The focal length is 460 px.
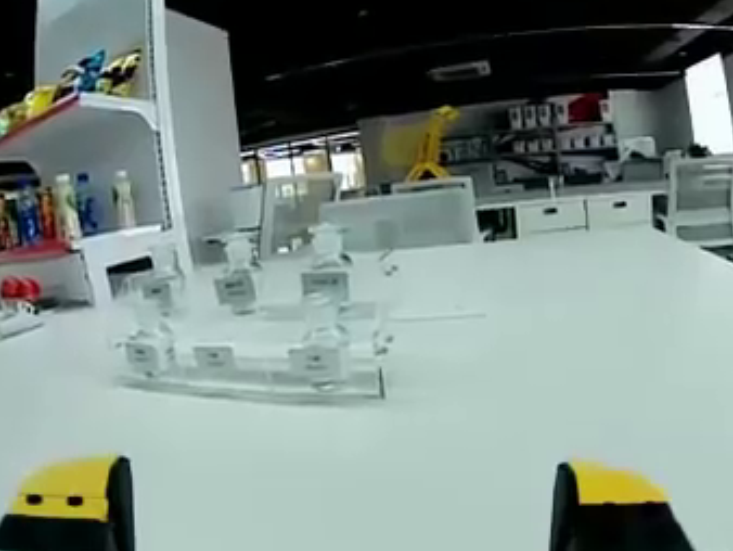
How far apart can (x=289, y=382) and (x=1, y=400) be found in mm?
398

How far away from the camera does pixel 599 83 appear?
5.41m

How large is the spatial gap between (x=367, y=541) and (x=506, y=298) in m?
0.50

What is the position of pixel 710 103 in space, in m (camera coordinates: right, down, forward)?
(4.613, -2.176, 4.489)

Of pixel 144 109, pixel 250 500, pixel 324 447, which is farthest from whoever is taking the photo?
pixel 144 109

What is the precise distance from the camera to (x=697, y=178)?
6.484ft

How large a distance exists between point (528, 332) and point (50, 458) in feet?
1.72

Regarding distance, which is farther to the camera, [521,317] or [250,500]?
[521,317]

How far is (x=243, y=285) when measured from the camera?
485 millimetres

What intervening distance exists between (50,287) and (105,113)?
1.637 feet

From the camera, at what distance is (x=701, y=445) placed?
0.24m

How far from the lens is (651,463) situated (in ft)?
0.79

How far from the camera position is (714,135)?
451.4cm

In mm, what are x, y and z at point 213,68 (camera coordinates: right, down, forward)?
(-1305, -1776, 3493)

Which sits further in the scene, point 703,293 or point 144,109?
point 144,109

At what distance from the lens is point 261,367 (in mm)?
438

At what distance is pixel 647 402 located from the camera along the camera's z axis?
0.31 metres

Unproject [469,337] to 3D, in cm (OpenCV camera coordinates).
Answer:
(12.4, 7.5, 54.0)

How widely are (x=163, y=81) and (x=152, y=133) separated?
0.596ft

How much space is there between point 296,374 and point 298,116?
570.8 centimetres

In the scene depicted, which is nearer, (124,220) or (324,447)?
(324,447)

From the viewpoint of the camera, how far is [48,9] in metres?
1.28

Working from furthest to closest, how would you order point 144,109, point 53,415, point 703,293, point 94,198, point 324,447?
1. point 94,198
2. point 144,109
3. point 703,293
4. point 53,415
5. point 324,447
